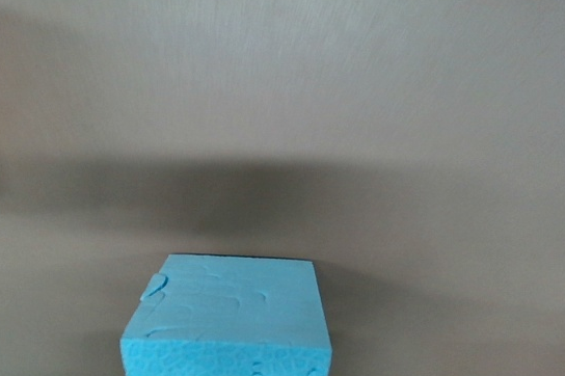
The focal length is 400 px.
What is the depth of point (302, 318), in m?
0.130
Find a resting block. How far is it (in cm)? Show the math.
Position in the image: (225, 345)
Endpoints: (124, 362), (329, 362)
Size in pixels = 329 - 124 = 205 px
Actual size ≈ 5.9 cm
Depth = focal length × actual size / size in pixels = 400 × 5.9 / 205 = 11.5 cm
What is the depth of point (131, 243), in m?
0.170
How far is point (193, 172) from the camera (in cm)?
16.1
